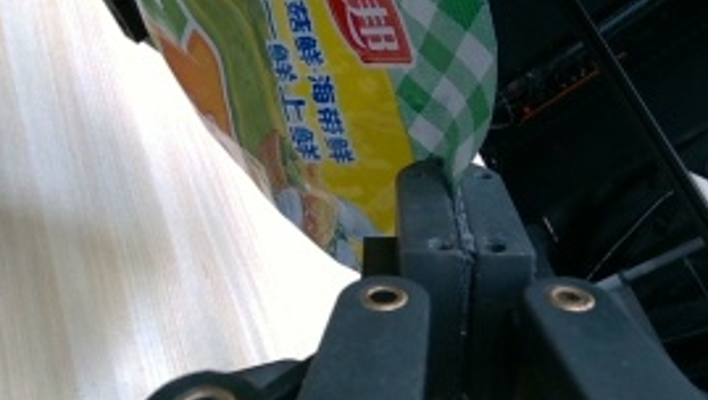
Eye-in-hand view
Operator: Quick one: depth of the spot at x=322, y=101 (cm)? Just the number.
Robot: 11.9
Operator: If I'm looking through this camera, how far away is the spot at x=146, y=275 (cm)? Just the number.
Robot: 27.5
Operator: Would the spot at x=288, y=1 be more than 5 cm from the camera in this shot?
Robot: Yep
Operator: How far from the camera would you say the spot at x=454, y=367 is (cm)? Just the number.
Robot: 8.4
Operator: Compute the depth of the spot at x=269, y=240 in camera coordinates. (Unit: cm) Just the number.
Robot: 34.5
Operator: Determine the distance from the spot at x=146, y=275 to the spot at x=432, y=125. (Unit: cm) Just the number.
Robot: 21.1
